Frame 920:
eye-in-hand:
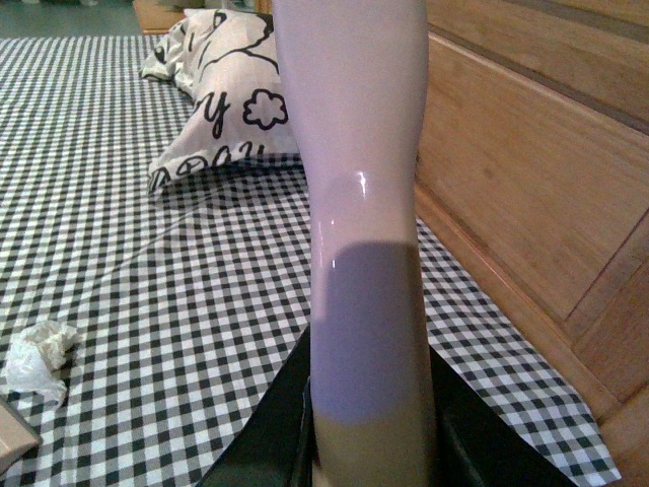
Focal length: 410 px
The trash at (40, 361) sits 362 mm from the camera.
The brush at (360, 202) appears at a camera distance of 80 mm.
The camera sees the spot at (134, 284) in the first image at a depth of 471 mm.
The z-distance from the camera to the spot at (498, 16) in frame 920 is 435 mm.
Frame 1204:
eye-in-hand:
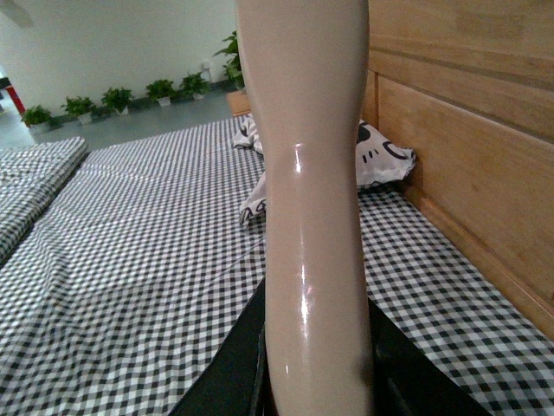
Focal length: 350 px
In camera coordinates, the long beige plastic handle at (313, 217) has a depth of 79 mm.
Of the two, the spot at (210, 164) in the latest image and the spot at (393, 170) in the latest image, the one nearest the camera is the spot at (393, 170) in the latest image.
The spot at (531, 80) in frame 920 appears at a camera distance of 412 mm.
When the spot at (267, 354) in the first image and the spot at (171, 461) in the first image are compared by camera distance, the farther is the spot at (267, 354) in the first image.
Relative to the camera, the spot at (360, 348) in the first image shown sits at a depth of 71 mm.
